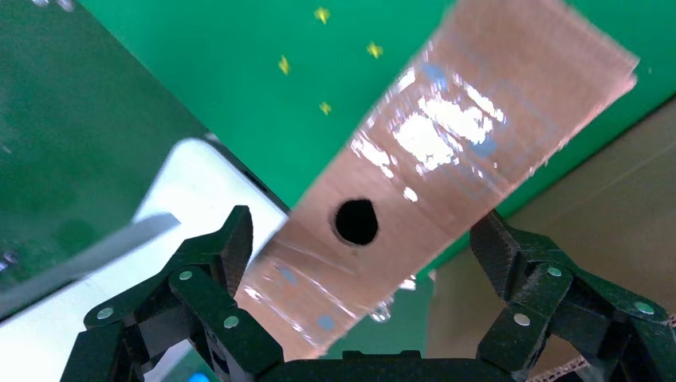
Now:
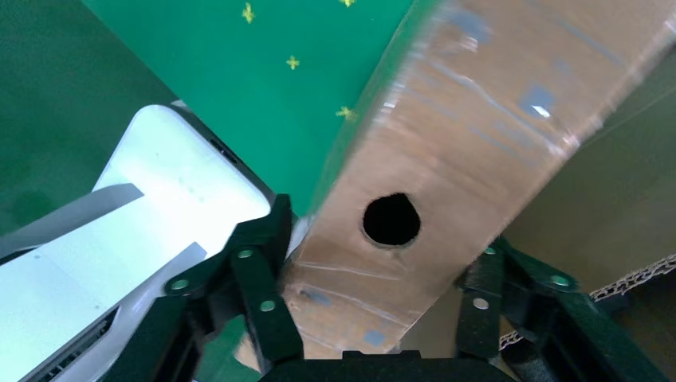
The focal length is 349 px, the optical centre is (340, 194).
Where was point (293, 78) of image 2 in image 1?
[324, 121]
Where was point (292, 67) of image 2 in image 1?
[325, 112]
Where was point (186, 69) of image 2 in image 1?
[225, 112]
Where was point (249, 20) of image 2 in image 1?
[286, 71]
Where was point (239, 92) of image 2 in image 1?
[273, 133]
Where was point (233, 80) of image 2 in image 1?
[268, 122]
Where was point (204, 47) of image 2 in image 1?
[242, 93]
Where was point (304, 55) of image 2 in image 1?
[334, 100]
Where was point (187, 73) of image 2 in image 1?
[226, 116]
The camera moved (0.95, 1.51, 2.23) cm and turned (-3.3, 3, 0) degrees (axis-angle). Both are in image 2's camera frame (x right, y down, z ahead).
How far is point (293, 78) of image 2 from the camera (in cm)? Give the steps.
In image 1: (324, 121)
Lens distortion: small
With the camera's turn undone = (324, 121) rotated by (3.3, -3, 0) degrees = (305, 99)
Disparity in y = 99 - 78 = 21 px
Pixels from centre = 99 - 194 = -95 px
Depth = (focal length * move down - pixels from centre * move ahead) / disparity = (349 * 1.51 - (-95) * 2.23) / 21 = (526.99 - (-211.85)) / 21 = 738.84 / 21 = 35.2 cm
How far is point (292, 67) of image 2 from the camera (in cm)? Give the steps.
In image 1: (325, 112)
Lens distortion: small
With the camera's turn undone = (325, 112) rotated by (3.3, -3, 0) degrees = (306, 90)
Disparity in y = 90 - 67 = 23 px
Pixels from centre = 90 - 194 = -104 px
Depth = (focal length * move down - pixels from centre * move ahead) / disparity = (349 * 1.51 - (-104) * 2.23) / 23 = (526.99 - (-231.92)) / 23 = 758.91 / 23 = 33.0 cm
